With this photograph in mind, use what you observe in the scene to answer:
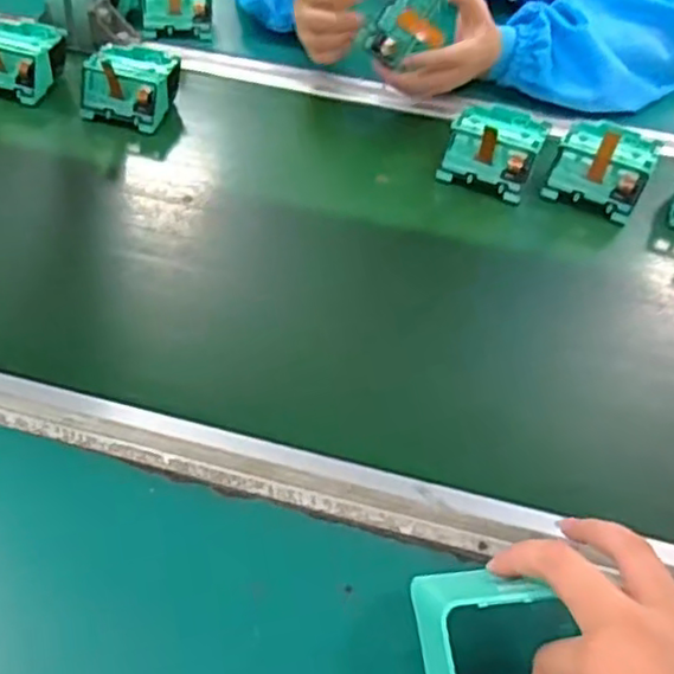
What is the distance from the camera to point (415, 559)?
38.2 cm

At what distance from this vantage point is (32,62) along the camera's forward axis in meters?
0.647

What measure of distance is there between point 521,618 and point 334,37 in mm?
527

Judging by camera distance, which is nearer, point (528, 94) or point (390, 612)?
point (390, 612)

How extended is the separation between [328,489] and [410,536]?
0.051 m

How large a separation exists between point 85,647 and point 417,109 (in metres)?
0.565

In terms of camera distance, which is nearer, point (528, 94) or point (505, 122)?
point (505, 122)

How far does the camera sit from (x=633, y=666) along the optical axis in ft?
0.916

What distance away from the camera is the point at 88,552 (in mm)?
368

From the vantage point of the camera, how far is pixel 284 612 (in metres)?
0.358

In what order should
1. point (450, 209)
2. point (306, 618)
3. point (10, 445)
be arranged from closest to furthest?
point (306, 618) < point (10, 445) < point (450, 209)

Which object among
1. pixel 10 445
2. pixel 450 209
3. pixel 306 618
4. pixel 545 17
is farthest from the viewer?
pixel 545 17

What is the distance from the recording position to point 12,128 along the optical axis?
0.639 meters

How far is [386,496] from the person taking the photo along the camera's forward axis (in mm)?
416

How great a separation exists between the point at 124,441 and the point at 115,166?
11.82 inches

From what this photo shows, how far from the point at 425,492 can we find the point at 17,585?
0.731 ft

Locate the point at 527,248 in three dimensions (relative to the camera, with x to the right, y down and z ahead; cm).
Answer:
(14.6, -6.8, 59.2)

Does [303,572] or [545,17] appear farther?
[545,17]

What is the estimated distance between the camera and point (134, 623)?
0.348 metres

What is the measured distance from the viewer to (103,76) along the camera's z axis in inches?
25.52

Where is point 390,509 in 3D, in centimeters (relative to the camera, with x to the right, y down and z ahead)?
(2.9, 9.6, 41.1)

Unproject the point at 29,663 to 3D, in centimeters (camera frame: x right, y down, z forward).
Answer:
(-14.4, 15.3, 32.8)

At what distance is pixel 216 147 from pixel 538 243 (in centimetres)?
33.7
